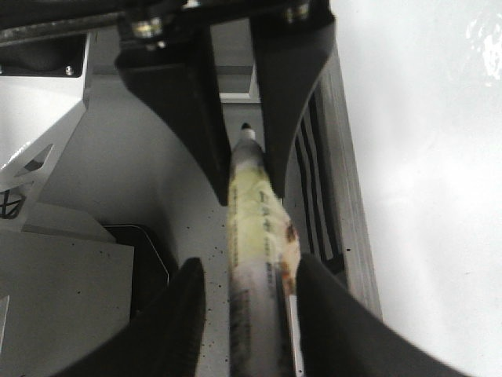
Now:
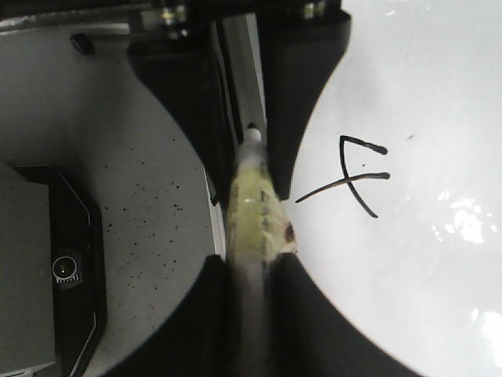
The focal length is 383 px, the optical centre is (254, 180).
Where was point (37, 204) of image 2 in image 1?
[122, 266]
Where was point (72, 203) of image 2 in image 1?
[154, 264]
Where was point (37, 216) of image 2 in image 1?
[121, 278]
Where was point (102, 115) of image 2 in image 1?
[188, 176]
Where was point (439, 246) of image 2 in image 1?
out of view
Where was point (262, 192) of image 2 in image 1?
moved
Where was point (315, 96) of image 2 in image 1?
moved
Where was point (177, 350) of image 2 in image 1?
on the gripper
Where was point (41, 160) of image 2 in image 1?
[131, 218]
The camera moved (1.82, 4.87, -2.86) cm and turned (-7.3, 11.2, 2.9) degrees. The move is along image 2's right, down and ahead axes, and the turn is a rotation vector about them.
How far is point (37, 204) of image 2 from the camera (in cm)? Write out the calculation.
In image 1: (122, 266)
Lens distortion: small
Corrected for the turn = (122, 266) rotated by (7.3, -11.2, -2.9) degrees = (39, 230)
Disparity in y = 230 − 204 = 26 px
Pixels from centre = 230 − 180 = 50 px
Depth = (focal length × move down − pixels from centre × move ahead) ÷ disparity = (383 × 4.87 − 50 × (-2.86)) ÷ 26 = (1865.21 − (-143)) ÷ 26 = 2008.21 ÷ 26 = 77.2 cm
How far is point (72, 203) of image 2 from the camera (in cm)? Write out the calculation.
In image 1: (154, 264)
Lens distortion: small
Corrected for the turn = (154, 264) rotated by (7.3, -11.2, -2.9) degrees = (75, 225)
Disparity in y = 225 − 203 = 22 px
Pixels from centre = 225 − 180 = 45 px
Depth = (focal length × move down − pixels from centre × move ahead) ÷ disparity = (383 × 4.87 − 45 × (-2.86)) ÷ 22 = (1865.21 − (-128.7)) ÷ 22 = 1993.91 ÷ 22 = 90.6 cm
